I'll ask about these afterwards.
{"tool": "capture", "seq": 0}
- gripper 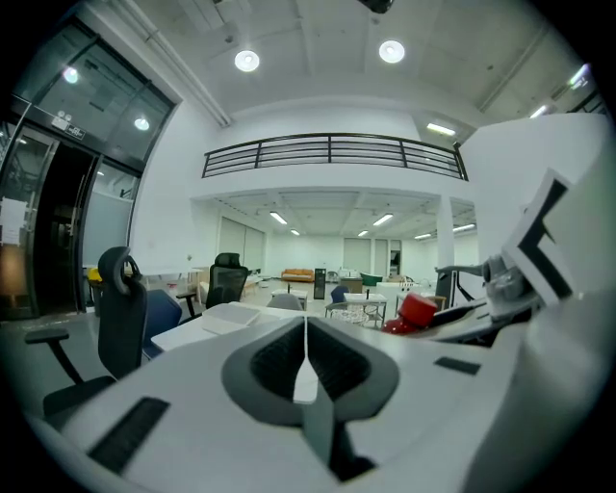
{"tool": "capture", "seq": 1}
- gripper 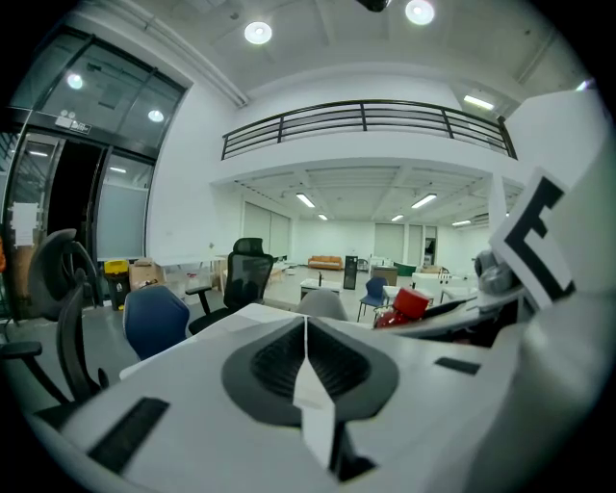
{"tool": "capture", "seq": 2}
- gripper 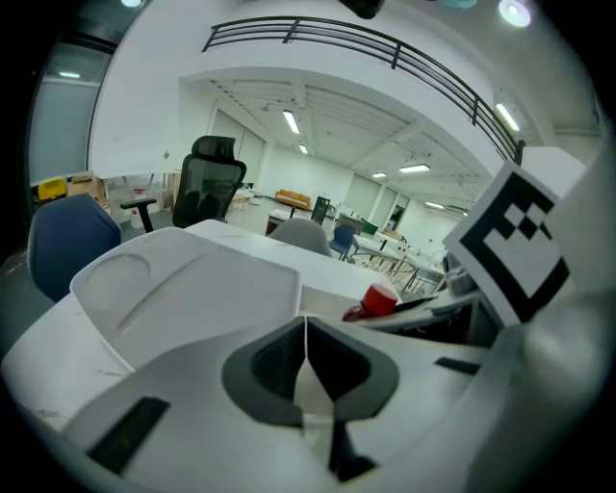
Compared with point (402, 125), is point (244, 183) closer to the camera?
no
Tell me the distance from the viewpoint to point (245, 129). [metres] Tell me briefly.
The camera is 3.49 metres from point (245, 129).
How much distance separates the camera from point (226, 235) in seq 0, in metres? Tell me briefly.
That's 4.23 metres.
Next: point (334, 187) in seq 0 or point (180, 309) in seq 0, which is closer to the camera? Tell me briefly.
Looks like point (180, 309) in seq 0.
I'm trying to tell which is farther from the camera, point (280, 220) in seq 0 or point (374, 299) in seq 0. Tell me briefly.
Point (280, 220) in seq 0 sits farther back.
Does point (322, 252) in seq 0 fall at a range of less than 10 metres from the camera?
yes
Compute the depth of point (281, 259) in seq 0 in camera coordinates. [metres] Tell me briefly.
The depth is 5.97 metres.
